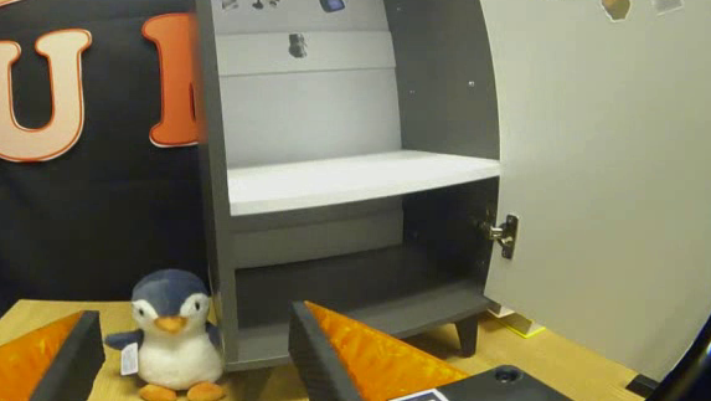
- cabinet pixel: (207,93)
- Euclidean the spot at (174,340)–the plush penguin near (174,335): 1.4 centimeters
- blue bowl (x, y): no blue bowl in this image
